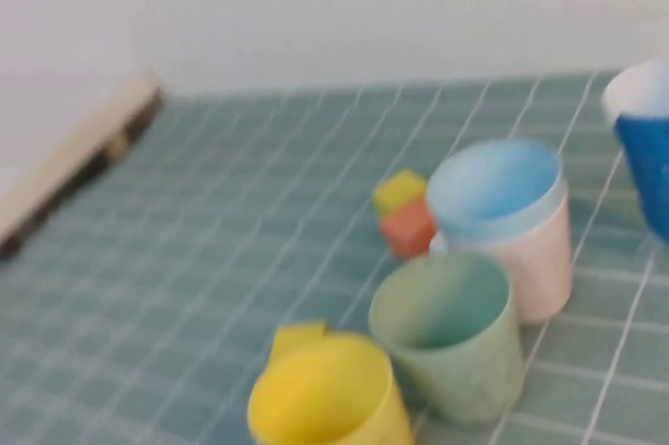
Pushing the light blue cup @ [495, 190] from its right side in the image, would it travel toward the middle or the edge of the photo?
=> The middle.
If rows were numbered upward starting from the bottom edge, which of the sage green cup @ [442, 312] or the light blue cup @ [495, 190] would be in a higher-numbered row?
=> The light blue cup.
